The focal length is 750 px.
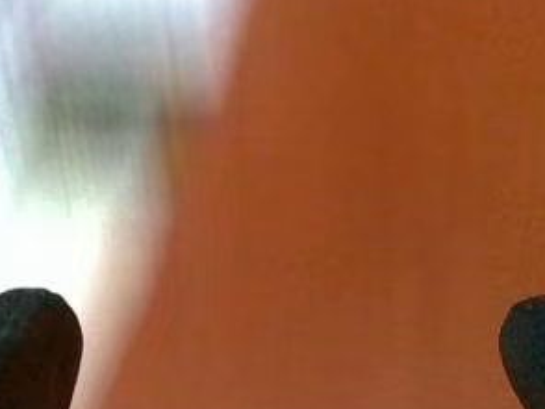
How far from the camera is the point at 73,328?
0.335 ft

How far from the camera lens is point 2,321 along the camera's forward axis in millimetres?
82

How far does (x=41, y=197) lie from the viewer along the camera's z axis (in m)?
0.45

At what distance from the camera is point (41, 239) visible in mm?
422
